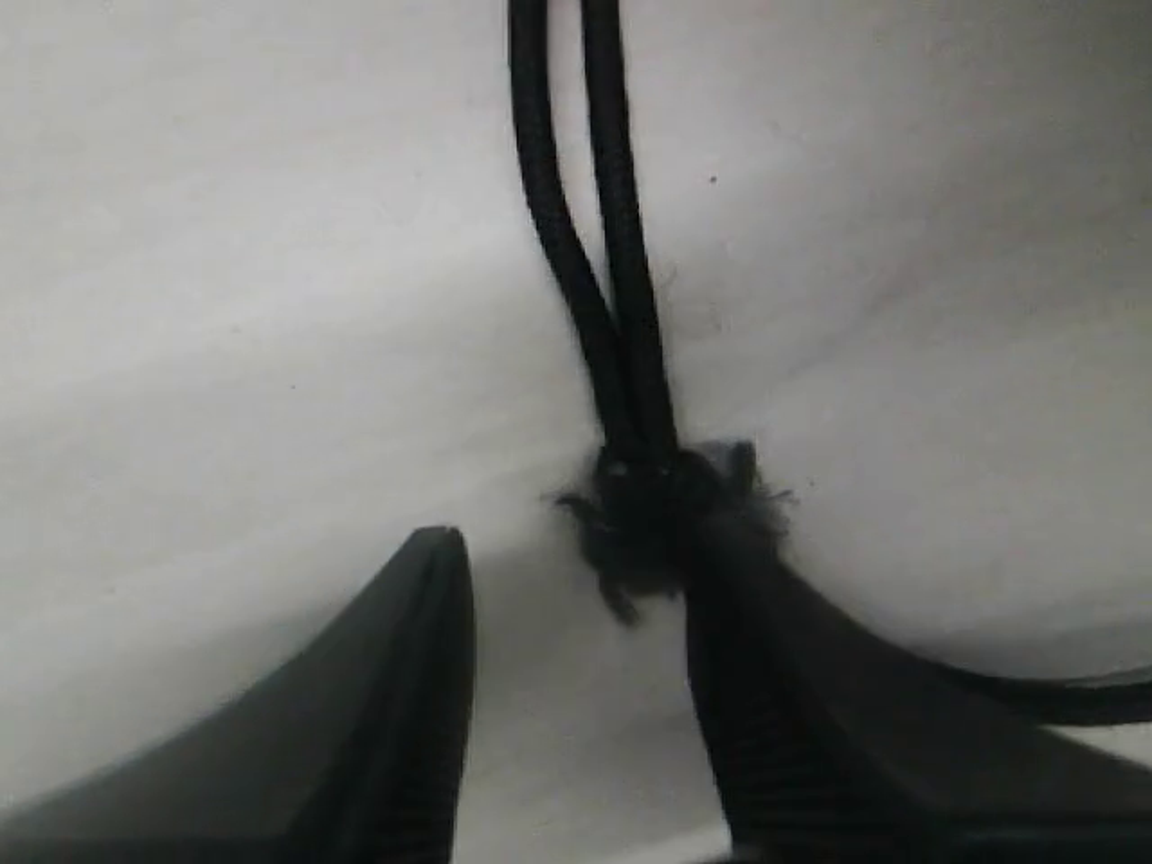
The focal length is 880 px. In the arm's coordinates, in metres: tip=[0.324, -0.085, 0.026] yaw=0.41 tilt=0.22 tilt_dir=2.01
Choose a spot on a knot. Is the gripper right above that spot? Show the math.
Knot: at (647, 513)
Going straight down, the gripper lands at: (582, 524)
Offset right in the image ≈ 0.012 m
Offset up in the image ≈ 0.002 m
Image right, in the arm's axes = (cos(yaw), sin(yaw)) = (cos(0.41), sin(0.41)) = (0.917, 0.399)
Image up, in the arm's axes = (-sin(yaw), cos(yaw)) = (-0.399, 0.917)
Move = offset right · image right + offset up · image up = 0.012 · (0.917, 0.399) + 0.002 · (-0.399, 0.917) = (0.010, 0.007) m
New position = tip + move = (0.324, -0.085) + (0.010, 0.007) = (0.334, -0.078) m
Length of the move = √(0.010² + 0.007²) = 0.012 m
Lined up (within 0.02 m)? 0.012 < 0.02, so yes
